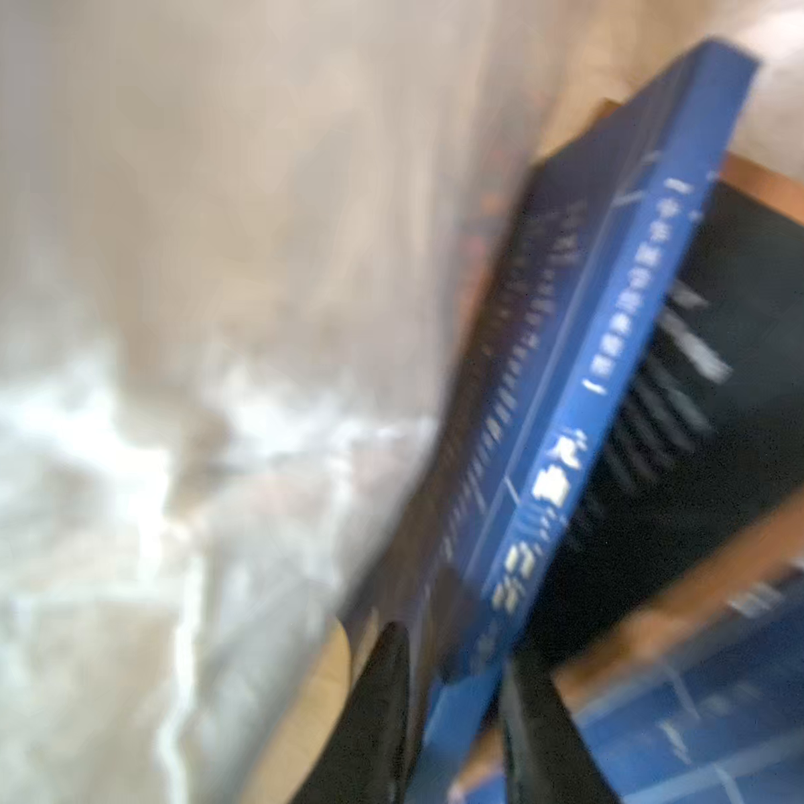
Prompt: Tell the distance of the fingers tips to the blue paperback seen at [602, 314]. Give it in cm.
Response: 7.0

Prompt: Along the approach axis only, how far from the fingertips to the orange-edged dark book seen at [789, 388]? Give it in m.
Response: 0.015

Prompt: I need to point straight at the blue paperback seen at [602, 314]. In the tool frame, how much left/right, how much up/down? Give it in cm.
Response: right: 2.5 / up: 6.4

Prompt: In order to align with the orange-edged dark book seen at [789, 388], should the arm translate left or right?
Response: right

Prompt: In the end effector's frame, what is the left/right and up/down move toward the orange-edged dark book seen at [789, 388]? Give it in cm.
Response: right: 6.3 / up: 5.0

